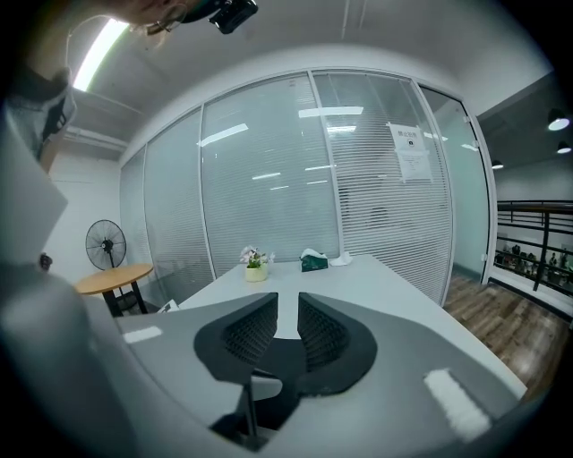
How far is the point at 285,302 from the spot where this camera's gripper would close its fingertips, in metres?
0.419

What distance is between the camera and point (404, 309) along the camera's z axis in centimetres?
29.1

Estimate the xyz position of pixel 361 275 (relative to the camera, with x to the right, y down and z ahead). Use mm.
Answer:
(338, 219, 570)

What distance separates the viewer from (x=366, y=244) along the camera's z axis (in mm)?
841

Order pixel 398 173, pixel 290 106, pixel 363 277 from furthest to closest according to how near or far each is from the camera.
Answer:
pixel 290 106
pixel 398 173
pixel 363 277

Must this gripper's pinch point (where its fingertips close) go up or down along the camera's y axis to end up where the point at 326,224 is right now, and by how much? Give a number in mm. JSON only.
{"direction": "up", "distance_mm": 74}

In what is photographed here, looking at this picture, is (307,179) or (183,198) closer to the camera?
(307,179)

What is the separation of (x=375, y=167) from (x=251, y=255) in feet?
3.171

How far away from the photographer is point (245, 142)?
90.3 centimetres

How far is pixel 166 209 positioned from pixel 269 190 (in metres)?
1.118

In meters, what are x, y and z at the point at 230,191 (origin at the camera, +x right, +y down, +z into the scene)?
(-0.441, -0.276, 0.962)

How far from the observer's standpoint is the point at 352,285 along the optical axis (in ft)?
1.629

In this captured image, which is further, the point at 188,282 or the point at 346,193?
the point at 188,282

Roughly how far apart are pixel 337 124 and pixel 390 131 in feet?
1.323

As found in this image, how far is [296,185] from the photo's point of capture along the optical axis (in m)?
0.882

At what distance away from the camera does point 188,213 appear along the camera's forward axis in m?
1.048

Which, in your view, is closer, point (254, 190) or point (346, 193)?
point (346, 193)

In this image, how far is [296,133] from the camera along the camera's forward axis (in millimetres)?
841

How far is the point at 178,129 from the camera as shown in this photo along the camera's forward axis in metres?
0.990

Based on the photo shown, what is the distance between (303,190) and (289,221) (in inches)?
9.13

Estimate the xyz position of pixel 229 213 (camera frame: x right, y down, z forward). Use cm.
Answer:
(-45.1, -11.3, 98.2)

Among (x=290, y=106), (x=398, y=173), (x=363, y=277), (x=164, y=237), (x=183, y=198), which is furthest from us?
(x=164, y=237)

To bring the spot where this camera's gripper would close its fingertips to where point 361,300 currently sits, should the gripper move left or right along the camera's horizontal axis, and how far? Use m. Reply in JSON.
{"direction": "right", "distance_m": 0.252}

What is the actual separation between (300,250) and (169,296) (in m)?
1.788

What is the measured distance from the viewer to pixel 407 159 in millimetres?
722

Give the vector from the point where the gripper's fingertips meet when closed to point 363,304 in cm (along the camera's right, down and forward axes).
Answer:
(24.6, 19.4, 26.4)

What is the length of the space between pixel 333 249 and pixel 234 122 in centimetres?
126.3
